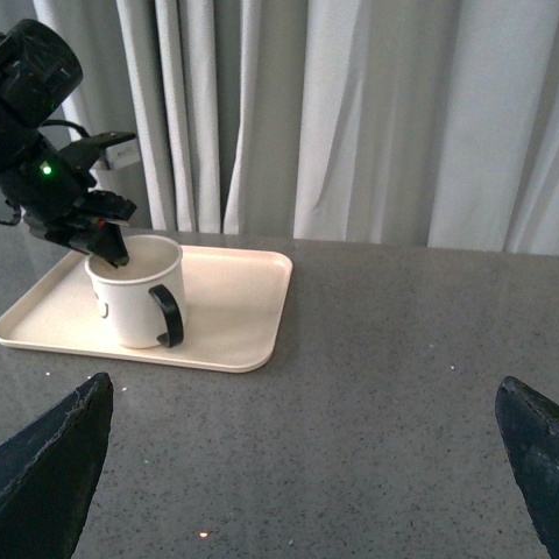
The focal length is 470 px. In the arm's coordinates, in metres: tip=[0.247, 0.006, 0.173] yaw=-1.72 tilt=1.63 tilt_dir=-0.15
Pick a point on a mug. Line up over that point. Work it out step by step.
Mug: at (133, 308)
Going straight down, the gripper lands: below the image
Gap right in the image ≈ -0.138 m
Gap up in the image ≈ 0.297 m
Image right, in the arm's axes = (cos(yaw), sin(yaw)) = (cos(-1.72), sin(-1.72)) = (-0.149, -0.989)
Image up, in the arm's axes = (-sin(yaw), cos(yaw)) = (0.989, -0.149)
Move = gap right × image right + gap up × image up = -0.138 × (-0.149, -0.989) + 0.297 × (0.989, -0.149) = (0.314, 0.092) m
New position = tip + move = (0.247, 0.006) + (0.314, 0.092) = (0.561, 0.098) m
Distance to move = √(0.314² + 0.092²) = 0.327 m
Lined up before the move (within 0.02 m)? 0.327 ≥ 0.02, so no
